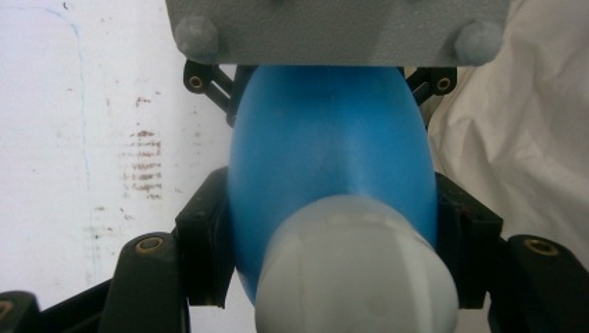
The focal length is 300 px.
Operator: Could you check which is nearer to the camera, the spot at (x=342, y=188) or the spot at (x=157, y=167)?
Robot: spot at (x=342, y=188)
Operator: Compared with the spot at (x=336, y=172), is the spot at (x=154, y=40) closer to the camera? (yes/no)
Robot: no
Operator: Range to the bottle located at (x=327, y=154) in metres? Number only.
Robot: 0.072
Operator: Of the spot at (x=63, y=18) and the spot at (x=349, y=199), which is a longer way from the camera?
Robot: spot at (x=63, y=18)
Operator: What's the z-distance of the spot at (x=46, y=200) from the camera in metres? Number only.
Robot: 0.324
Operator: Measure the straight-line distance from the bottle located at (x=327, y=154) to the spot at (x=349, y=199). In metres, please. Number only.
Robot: 0.012
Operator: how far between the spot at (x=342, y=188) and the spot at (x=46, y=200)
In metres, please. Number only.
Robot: 0.379
